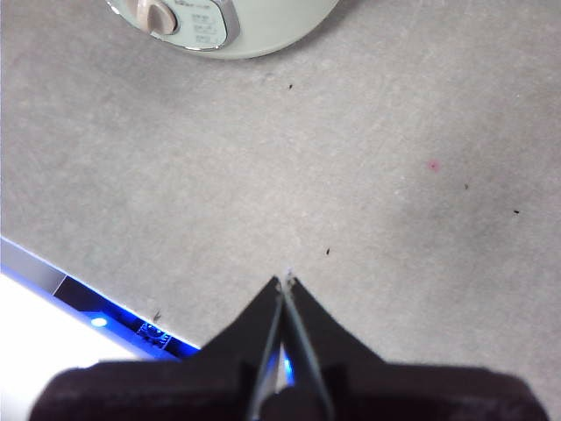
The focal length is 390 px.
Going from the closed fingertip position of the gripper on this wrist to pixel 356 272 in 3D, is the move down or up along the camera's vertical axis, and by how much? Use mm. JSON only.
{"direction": "down", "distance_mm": 33}

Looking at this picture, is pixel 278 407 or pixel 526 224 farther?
pixel 526 224

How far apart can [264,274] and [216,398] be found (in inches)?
12.31

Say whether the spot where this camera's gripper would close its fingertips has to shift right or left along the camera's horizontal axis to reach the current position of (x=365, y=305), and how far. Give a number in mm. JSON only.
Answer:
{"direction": "right", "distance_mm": 71}

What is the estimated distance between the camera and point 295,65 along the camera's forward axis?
0.40 meters

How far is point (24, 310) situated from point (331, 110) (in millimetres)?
333

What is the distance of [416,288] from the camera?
1.206 feet

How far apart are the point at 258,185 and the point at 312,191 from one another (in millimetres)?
52

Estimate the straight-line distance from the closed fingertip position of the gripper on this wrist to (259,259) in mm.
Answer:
234

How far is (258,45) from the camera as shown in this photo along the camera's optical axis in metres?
0.35

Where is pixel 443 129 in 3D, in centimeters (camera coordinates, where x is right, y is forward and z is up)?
(15.5, 39.3, 7.9)

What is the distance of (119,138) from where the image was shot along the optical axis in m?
0.38

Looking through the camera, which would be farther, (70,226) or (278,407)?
(70,226)

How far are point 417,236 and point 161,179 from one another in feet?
0.81

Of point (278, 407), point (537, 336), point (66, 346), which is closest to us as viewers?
point (278, 407)

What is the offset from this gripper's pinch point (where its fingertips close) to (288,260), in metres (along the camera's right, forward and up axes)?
(0.001, 0.233, -0.021)

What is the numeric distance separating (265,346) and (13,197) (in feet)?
1.22

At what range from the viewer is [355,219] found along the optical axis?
1.232 ft

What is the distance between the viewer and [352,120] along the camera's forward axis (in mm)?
391

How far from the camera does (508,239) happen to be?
14.92 inches

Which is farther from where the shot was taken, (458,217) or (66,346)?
(458,217)

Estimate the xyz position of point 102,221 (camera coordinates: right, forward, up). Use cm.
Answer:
(-16.8, 36.2, -1.1)

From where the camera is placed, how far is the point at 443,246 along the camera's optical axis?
14.76 inches

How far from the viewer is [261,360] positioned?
0.262 ft

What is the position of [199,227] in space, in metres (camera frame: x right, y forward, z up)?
(-0.082, 0.367, -0.017)

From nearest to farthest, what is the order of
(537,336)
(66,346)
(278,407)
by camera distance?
(278,407) < (66,346) < (537,336)

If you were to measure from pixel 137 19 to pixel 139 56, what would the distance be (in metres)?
0.09
